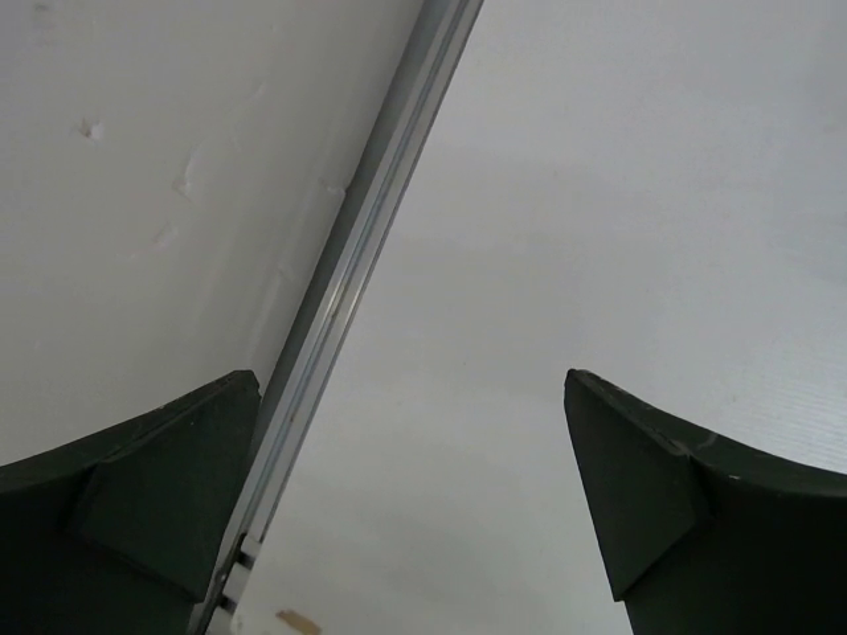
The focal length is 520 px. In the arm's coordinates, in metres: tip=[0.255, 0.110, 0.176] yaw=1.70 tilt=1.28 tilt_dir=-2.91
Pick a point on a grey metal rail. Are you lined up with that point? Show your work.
Grey metal rail: at (356, 263)
Where the gripper would land if lowered straight down: (513, 453)
Error right in the image: about -0.104 m
Error up in the image: about 0.140 m
Image right, in the arm's axes = (cos(yaw), sin(yaw)) = (cos(1.70), sin(1.70)) = (-0.129, 0.992)
Image up, in the arm's axes = (-sin(yaw), cos(yaw)) = (-0.992, -0.129)
Move = error right * image right + error up * image up = -0.104 * (-0.129, 0.992) + 0.140 * (-0.992, -0.129) = (-0.125, -0.121) m
Target = tip + move = (0.255, 0.110) + (-0.125, -0.121) = (0.130, -0.011) m
Length of the move = sqrt((-0.125)^2 + (-0.121)^2) = 0.174 m
Lined up (within 0.02 m)? 0.174 >= 0.02, so no
